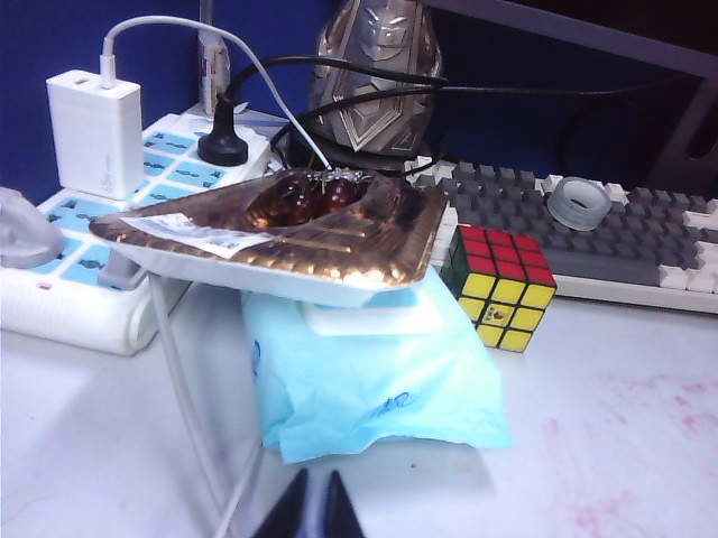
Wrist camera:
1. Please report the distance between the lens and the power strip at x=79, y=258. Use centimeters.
28.0 cm
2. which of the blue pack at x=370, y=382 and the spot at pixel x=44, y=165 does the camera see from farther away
The spot at pixel x=44, y=165
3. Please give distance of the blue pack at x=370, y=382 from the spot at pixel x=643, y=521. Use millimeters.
158 mm
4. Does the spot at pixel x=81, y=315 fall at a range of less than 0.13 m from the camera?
No
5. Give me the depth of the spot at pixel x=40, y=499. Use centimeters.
20.9 cm
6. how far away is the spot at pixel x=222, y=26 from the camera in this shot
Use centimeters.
54.3 cm
